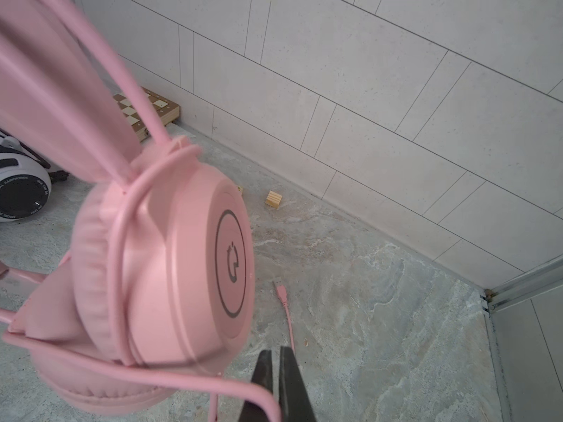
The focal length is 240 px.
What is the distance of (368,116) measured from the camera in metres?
0.473

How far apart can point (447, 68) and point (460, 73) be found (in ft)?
0.068

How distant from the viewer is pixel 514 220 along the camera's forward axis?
468 mm

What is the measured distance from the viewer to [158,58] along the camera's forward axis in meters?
0.584

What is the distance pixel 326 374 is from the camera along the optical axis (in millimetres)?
344

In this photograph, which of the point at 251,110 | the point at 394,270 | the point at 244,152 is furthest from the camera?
the point at 244,152

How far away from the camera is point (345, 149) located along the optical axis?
52.8cm

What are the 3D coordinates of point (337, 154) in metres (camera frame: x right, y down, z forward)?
(0.124, -0.115, 0.542)

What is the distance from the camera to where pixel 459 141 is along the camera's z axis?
0.436m

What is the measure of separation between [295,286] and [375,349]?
16.6 centimetres

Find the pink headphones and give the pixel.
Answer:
(185, 263)

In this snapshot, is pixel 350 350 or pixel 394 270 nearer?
pixel 350 350

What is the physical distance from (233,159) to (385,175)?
35.6cm

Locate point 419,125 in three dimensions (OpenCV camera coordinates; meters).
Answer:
(0.250, -0.143, 0.446)

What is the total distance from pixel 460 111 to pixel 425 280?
0.316 meters

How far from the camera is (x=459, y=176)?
46.7 cm

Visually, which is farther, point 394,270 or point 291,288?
point 394,270

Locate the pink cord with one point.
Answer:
(113, 256)

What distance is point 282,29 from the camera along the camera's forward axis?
45.1cm
